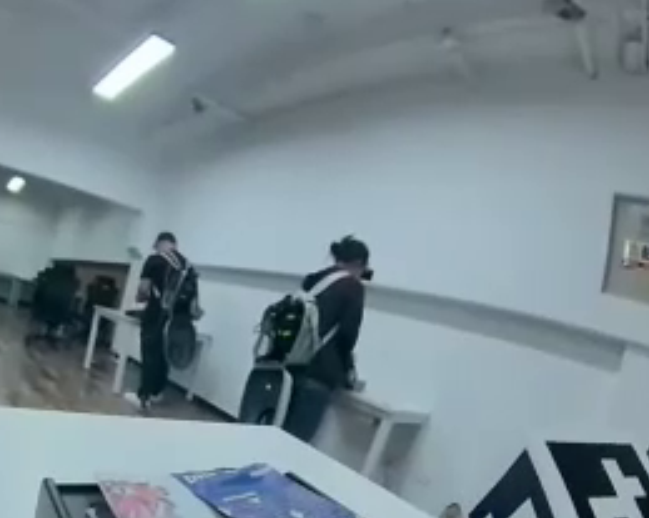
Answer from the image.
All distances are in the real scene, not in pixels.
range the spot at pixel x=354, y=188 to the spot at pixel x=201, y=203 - 1858 mm
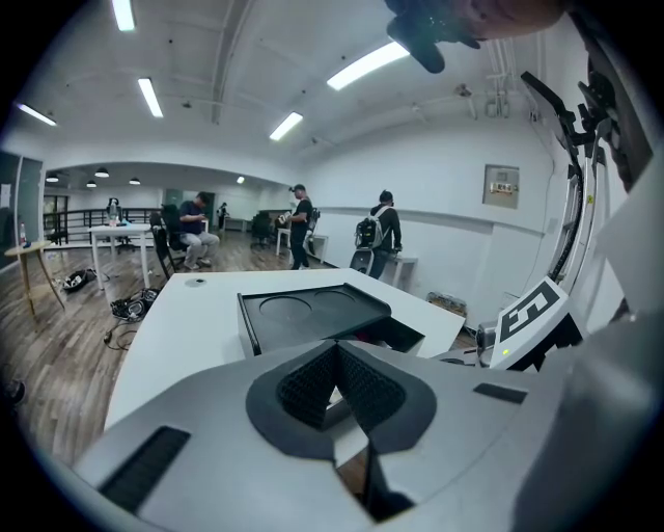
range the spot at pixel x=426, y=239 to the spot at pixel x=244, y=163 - 4593 mm
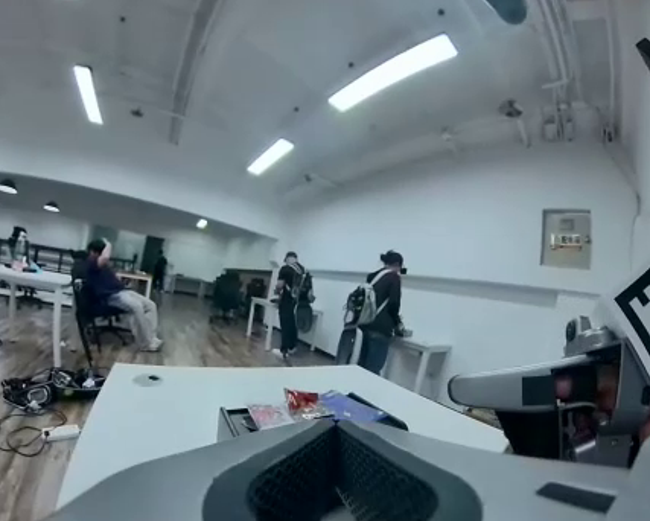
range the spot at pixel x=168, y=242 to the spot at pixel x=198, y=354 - 3138 mm
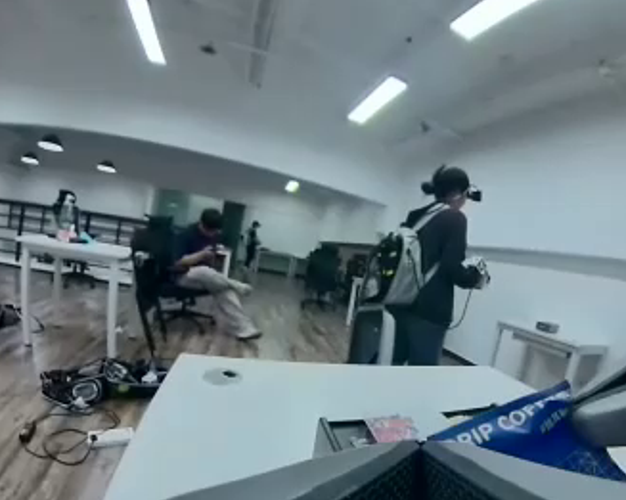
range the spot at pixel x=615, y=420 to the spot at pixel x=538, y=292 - 2870 mm
